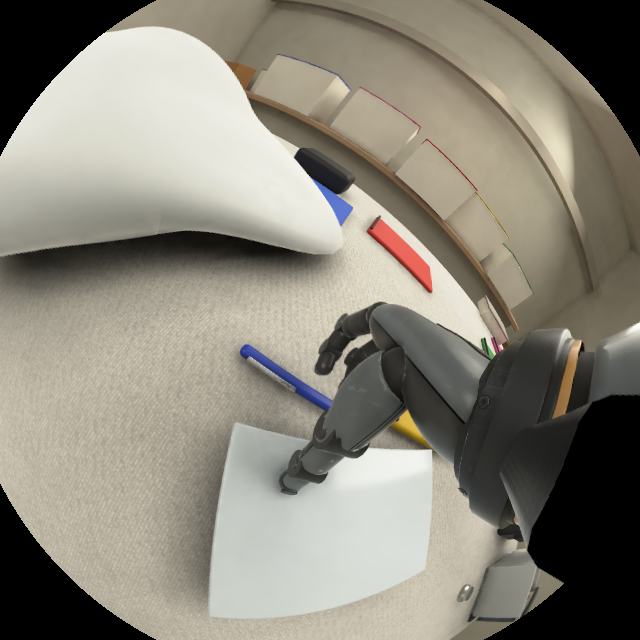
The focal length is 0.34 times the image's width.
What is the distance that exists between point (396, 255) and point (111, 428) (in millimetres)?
587

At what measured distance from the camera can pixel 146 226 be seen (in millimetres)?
123

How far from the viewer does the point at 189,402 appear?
13.9cm

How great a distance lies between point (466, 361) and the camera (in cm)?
5.8

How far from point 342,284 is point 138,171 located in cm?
29.0

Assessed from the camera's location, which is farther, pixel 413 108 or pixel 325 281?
pixel 413 108

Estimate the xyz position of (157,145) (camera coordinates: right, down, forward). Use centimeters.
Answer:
(-11.9, -12.8, 8.9)

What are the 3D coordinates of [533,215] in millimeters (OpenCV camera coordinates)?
(1960, -959, 1118)

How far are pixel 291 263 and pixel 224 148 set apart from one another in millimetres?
173

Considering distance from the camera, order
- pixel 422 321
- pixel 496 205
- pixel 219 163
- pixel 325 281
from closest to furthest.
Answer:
pixel 422 321, pixel 219 163, pixel 325 281, pixel 496 205

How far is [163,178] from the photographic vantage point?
0.10 meters

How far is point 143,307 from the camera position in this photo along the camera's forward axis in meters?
0.15

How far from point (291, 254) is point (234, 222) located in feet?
0.46

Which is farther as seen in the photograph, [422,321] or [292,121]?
[292,121]

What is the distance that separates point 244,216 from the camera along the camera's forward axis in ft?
0.54

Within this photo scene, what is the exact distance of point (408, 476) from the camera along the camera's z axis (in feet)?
0.54

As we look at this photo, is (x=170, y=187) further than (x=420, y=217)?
No

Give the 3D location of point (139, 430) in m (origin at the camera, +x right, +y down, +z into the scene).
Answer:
(-0.132, 0.081, 0.104)

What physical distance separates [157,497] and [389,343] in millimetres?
187

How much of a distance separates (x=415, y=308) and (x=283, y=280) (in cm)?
29.9

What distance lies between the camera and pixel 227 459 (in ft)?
0.35

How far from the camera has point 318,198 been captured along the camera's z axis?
264mm

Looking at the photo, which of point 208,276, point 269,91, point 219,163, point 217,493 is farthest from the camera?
point 269,91
